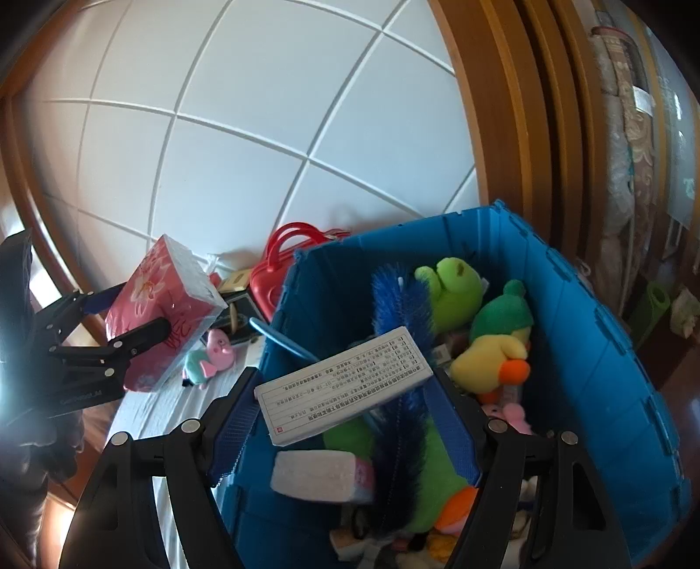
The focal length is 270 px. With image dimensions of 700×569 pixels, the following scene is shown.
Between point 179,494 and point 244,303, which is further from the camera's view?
point 244,303

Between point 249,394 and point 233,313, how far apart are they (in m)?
0.74

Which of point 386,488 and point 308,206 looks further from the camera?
point 308,206

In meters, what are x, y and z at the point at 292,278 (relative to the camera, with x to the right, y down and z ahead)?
(-0.085, -0.034, 0.427)

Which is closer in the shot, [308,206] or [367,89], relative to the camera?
[367,89]

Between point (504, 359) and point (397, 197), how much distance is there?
0.56 meters

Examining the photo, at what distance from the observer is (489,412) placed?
30.6cm

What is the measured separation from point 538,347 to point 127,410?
128.7 centimetres

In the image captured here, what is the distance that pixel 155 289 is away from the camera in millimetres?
168

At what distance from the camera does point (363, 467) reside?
21.9 centimetres

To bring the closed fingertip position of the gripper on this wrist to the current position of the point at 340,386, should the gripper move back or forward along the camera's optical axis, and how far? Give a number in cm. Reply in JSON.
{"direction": "back", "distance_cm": 2.6}

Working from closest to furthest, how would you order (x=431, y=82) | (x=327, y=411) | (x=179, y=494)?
1. (x=179, y=494)
2. (x=327, y=411)
3. (x=431, y=82)

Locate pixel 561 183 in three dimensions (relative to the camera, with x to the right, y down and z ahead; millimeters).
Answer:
(616, -330, 529)

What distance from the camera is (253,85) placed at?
19.79 inches

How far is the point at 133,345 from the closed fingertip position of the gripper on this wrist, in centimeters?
14.5

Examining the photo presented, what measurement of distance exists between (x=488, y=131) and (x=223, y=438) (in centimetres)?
72.6

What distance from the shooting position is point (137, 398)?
2.567 ft

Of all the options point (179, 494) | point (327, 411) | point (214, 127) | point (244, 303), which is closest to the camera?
point (179, 494)

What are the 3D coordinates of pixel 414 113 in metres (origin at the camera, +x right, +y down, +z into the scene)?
(0.181, -0.486, 0.569)

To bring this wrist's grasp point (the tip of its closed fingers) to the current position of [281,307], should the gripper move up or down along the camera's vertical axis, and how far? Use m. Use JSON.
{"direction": "up", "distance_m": 0.025}

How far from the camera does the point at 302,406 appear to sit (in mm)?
98

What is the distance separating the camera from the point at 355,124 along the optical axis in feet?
1.94

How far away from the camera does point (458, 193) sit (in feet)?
2.32

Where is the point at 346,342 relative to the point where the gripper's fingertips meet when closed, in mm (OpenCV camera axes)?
(2, 54, 441)

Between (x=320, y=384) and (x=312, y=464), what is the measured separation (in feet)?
0.56

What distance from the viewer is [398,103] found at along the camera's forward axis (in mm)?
552

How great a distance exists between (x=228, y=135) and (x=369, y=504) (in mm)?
825
